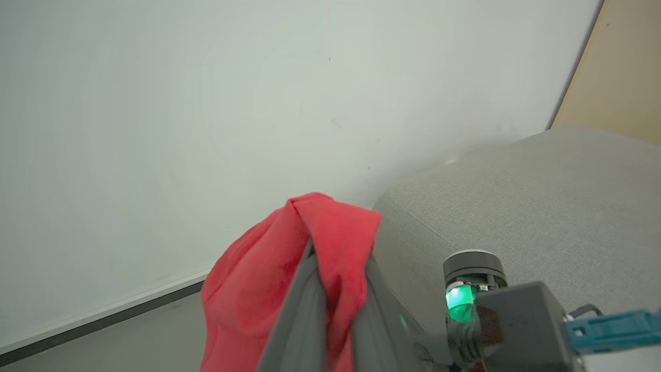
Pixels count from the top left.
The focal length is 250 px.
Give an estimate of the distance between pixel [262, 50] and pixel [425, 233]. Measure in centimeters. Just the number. 52.4
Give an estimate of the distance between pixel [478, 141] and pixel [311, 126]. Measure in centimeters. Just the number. 86.5
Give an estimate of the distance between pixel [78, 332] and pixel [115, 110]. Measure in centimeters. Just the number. 60.4
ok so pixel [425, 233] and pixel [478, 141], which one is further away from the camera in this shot pixel [478, 141]
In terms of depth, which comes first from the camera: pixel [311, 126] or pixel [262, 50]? pixel [262, 50]
